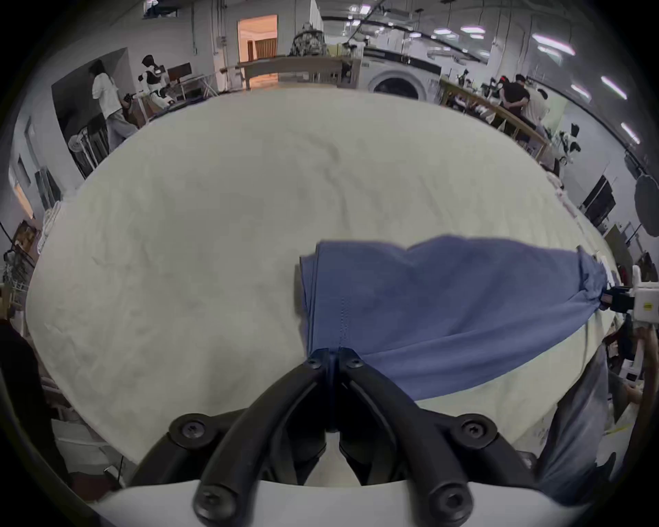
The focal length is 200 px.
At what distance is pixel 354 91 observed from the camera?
0.587m

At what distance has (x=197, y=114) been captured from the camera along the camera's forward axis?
39.7 cm
